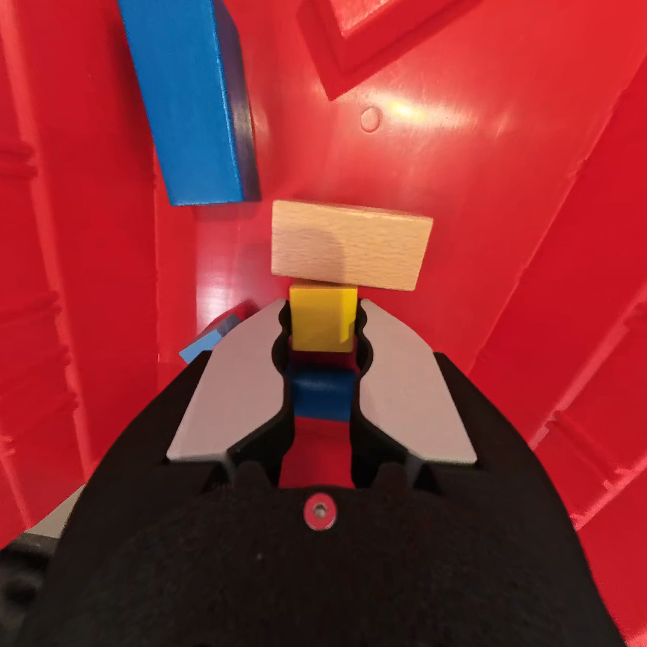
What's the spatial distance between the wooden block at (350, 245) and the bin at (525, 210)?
Estimated: 8.5 centimeters.
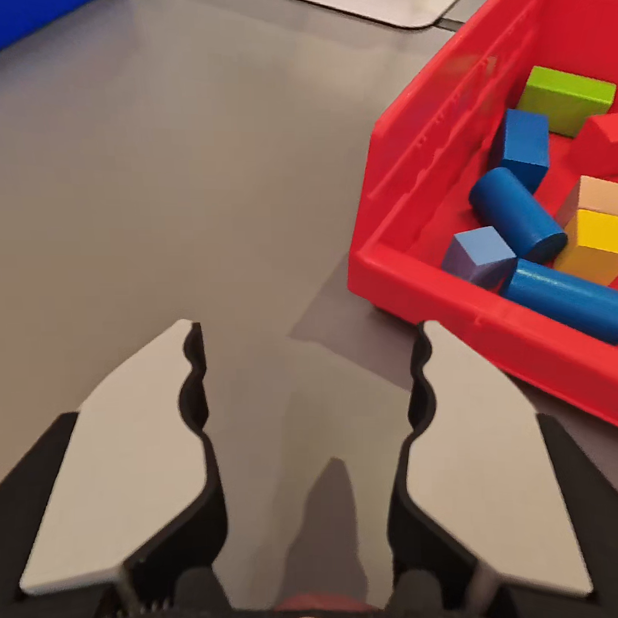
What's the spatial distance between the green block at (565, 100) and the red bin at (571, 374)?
Estimated: 25.2 centimeters.
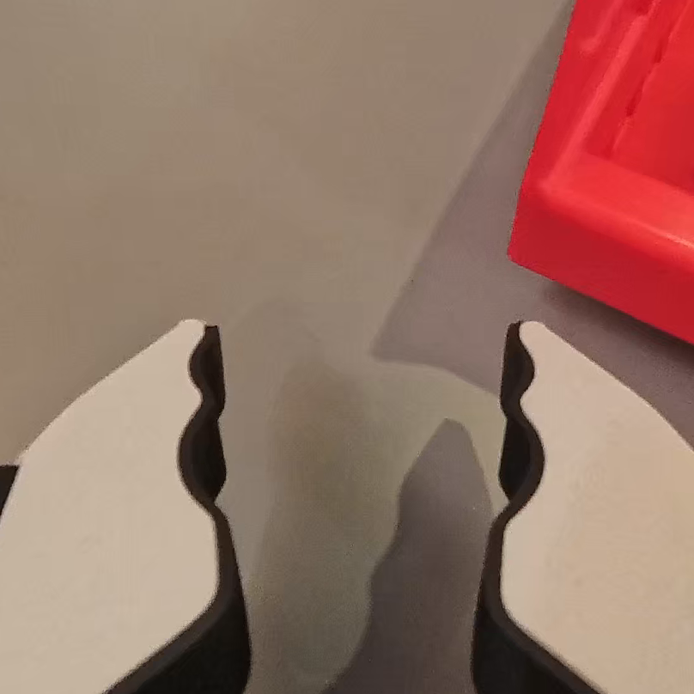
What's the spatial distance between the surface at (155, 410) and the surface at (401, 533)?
Estimated: 7.8 centimeters.
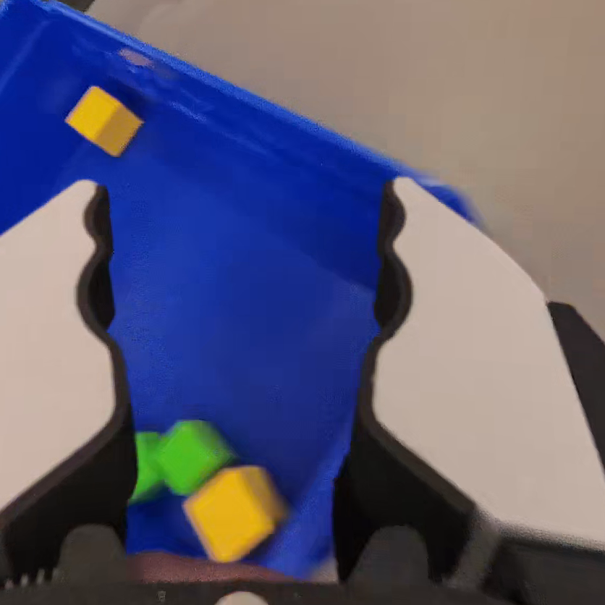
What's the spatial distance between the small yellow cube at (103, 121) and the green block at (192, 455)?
Estimated: 20.9 centimeters.
